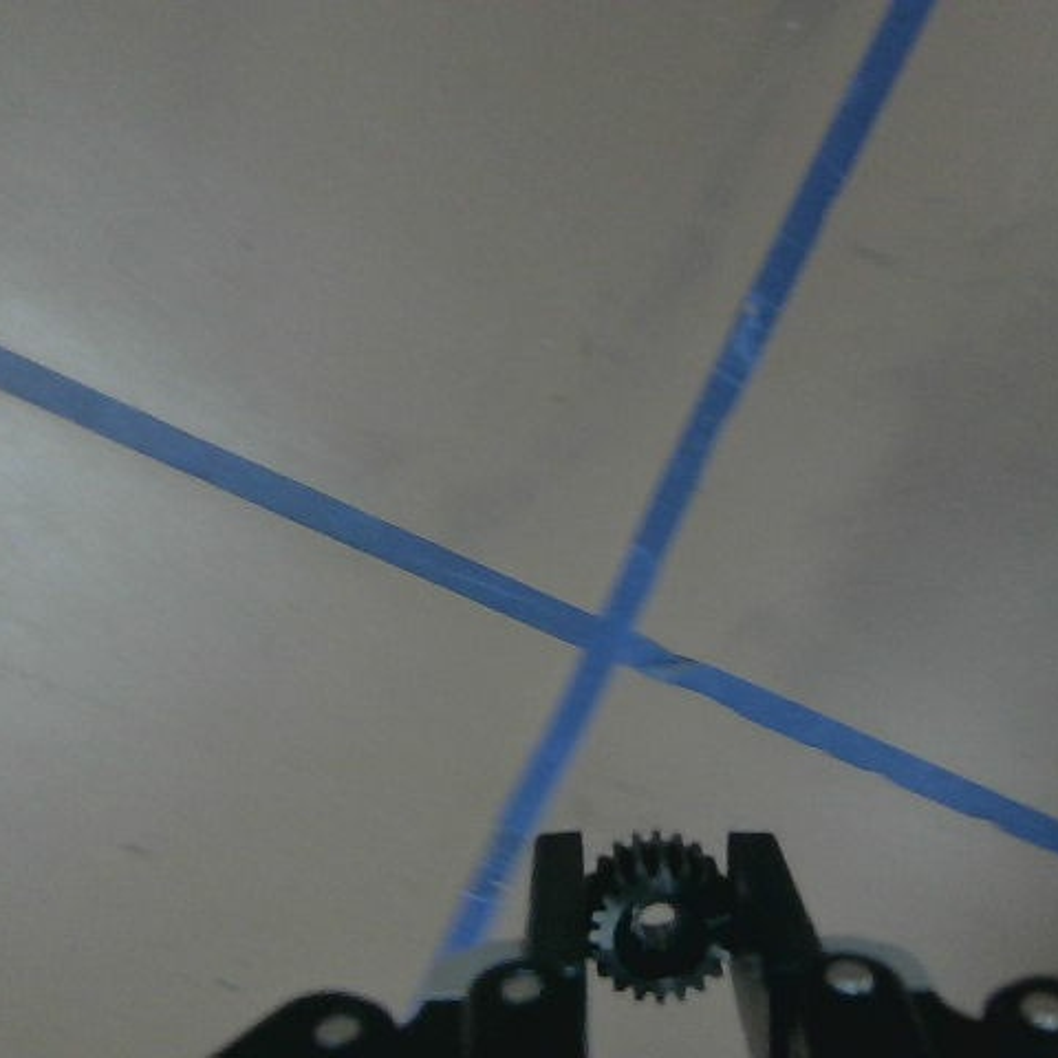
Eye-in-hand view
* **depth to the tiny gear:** 14 centimeters
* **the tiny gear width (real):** 2 centimeters
